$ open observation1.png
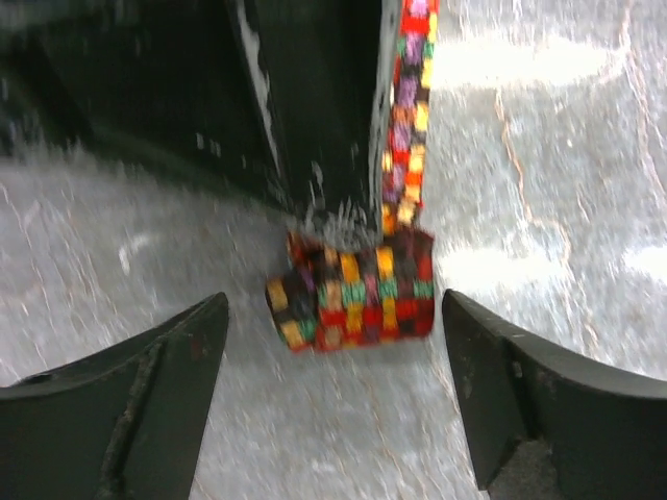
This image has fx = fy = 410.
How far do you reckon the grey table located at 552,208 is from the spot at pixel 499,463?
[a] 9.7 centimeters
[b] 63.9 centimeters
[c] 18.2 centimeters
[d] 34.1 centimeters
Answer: a
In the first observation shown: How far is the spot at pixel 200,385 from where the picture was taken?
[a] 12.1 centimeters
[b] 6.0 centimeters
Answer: a
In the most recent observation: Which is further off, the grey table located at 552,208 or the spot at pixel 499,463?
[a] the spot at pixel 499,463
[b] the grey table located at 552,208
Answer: b
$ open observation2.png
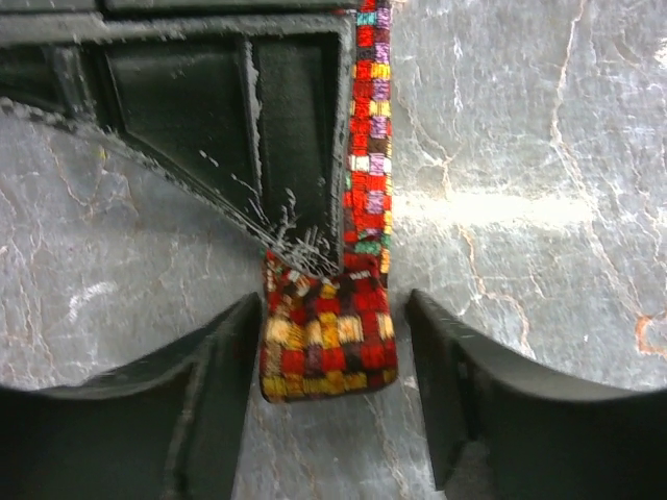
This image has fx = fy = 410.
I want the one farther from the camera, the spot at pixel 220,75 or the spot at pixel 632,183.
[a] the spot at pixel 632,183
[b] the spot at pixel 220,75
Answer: a
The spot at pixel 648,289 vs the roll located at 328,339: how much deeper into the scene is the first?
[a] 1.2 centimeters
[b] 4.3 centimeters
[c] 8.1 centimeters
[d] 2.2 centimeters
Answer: b
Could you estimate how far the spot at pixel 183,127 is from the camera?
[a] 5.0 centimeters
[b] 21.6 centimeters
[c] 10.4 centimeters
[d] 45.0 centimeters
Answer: c
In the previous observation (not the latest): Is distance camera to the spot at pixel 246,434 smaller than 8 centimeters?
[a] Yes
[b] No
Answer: b
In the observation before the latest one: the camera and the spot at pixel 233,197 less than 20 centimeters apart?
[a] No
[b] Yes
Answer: b
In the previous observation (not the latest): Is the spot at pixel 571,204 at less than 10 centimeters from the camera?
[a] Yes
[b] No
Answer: b
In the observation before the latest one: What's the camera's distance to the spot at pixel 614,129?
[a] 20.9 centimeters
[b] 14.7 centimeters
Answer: b
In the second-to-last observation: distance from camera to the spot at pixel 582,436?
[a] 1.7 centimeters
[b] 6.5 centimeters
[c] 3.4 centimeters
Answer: b
